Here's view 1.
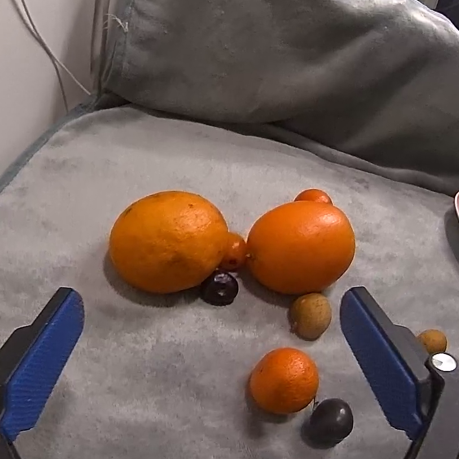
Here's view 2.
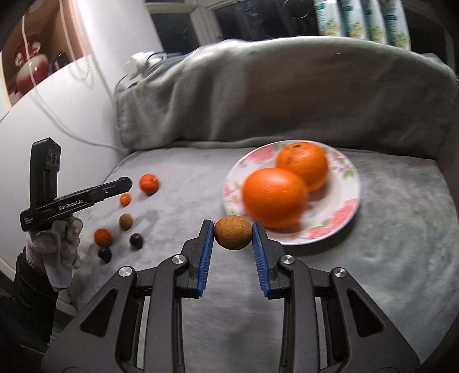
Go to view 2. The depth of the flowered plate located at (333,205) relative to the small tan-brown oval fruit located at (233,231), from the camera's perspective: farther.
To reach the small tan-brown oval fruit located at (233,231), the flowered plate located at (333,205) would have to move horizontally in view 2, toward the left.
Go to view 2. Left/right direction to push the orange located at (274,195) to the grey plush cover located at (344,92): right.
